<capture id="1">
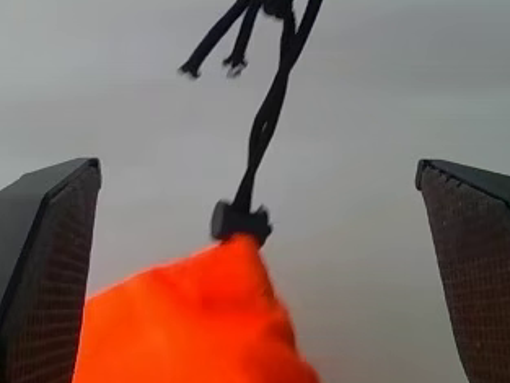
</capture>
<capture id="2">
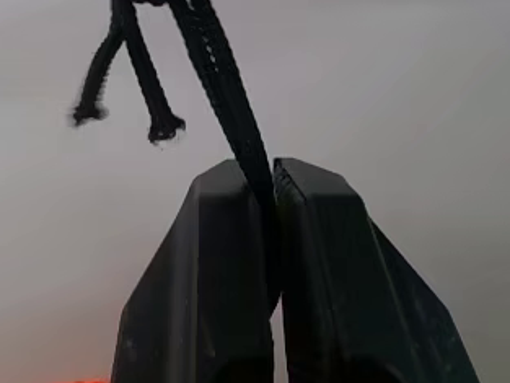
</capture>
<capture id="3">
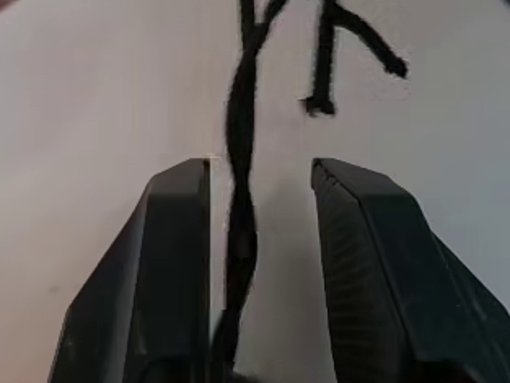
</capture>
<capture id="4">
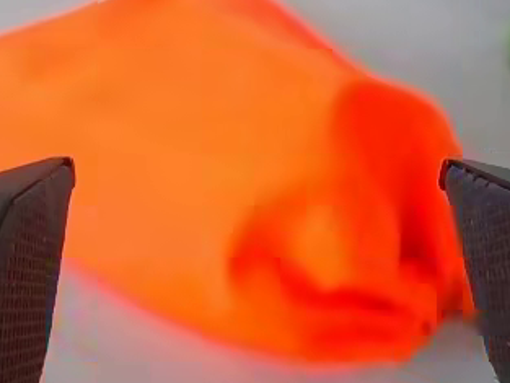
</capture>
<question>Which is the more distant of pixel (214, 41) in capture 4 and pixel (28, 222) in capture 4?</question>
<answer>Pixel (214, 41) in capture 4.</answer>
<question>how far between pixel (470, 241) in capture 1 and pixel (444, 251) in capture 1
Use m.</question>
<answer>Around 0.010 metres.</answer>
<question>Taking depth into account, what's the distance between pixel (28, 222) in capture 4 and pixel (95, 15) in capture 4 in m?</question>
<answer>Around 0.182 metres.</answer>
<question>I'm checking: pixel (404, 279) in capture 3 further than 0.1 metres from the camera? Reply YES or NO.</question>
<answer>NO.</answer>
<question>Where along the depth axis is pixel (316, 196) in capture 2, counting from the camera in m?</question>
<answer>Around 0.080 metres.</answer>
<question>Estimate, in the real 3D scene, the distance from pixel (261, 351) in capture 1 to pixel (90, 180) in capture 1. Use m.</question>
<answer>Around 0.075 metres.</answer>
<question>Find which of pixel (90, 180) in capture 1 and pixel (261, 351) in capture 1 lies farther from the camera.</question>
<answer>Pixel (261, 351) in capture 1.</answer>
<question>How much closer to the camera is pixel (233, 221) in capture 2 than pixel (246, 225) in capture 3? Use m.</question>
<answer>0.026 metres.</answer>
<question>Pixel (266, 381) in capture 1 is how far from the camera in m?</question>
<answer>Around 0.151 metres.</answer>
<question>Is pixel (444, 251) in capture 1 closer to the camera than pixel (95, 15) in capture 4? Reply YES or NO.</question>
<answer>YES.</answer>
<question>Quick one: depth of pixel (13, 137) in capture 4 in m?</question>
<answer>Around 0.197 metres.</answer>
